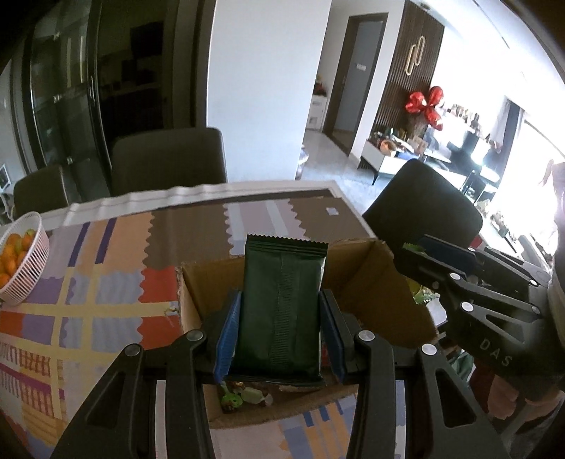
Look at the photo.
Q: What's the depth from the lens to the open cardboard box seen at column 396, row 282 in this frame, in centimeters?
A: 22.8 cm
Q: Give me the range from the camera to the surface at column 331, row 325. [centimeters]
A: 8.9 cm
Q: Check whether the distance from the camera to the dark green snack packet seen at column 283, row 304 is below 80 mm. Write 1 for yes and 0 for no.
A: 0
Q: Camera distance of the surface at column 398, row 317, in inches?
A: 8.9 in
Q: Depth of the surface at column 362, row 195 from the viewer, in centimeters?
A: 204.2 cm
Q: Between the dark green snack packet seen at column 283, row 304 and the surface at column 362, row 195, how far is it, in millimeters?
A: 2157 mm
